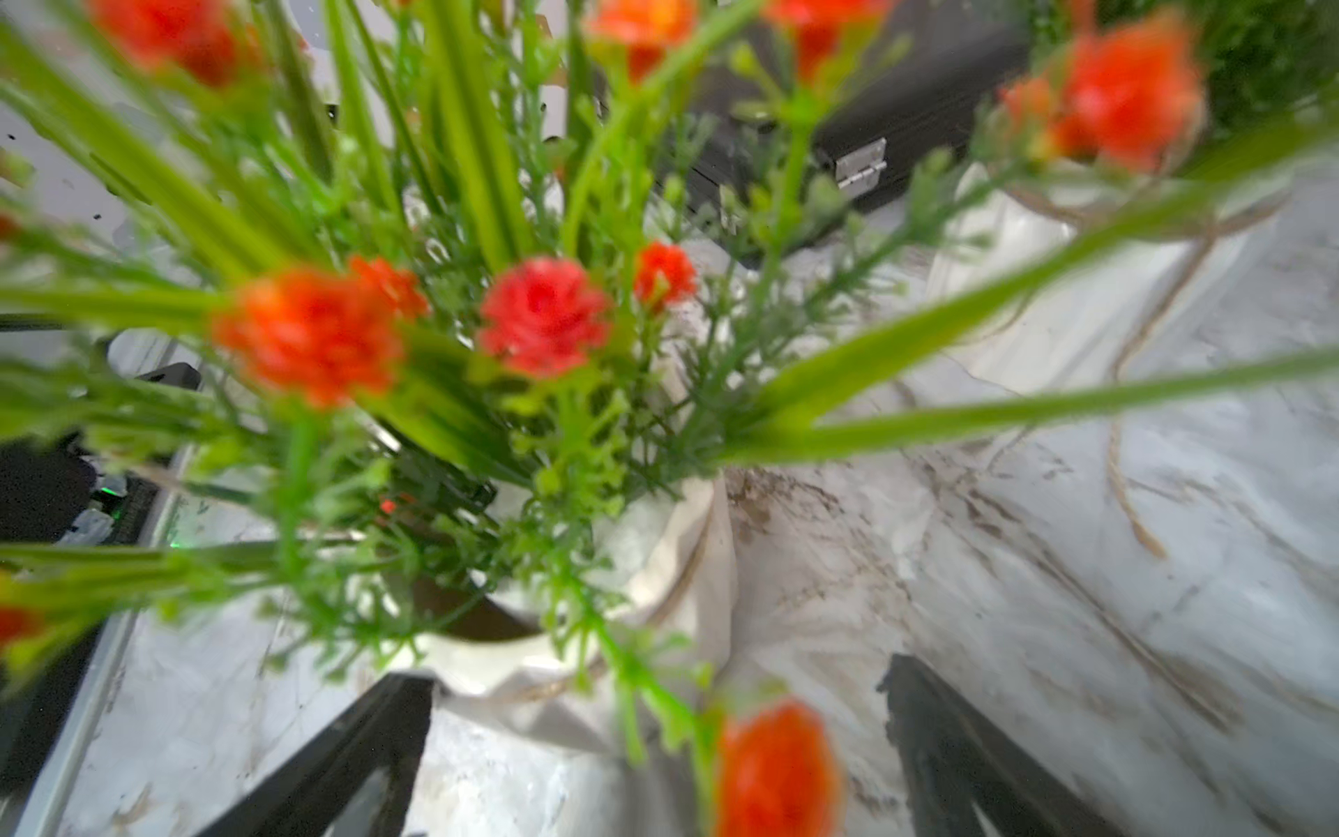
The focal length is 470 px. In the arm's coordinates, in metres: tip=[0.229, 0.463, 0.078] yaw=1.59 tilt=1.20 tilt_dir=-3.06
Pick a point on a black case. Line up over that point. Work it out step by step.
Black case: pixel (876, 155)
Going straight down, the gripper lands at: (690, 740)
Error right in the picture ≈ 0.108 m
Error up in the picture ≈ 0.231 m
Picture right, in the arm's axes = (cos(yaw), sin(yaw)) = (cos(1.59), sin(1.59)) = (-0.019, 1.000)
Picture up, in the arm's axes = (-sin(yaw), cos(yaw)) = (-1.000, -0.019)
Move = error right × picture right + error up × picture up = 0.108 × (-0.019, 1.000) + 0.231 × (-1.000, -0.019) = (-0.233, 0.104) m
Goal = tip + move = (0.229, 0.463) + (-0.233, 0.104) = (-0.004, 0.567) m
Distance to move = √((-0.233)² + 0.104²) = 0.255 m
Lined up before the move (within 0.02 m)? 0.255 ≥ 0.02, so no
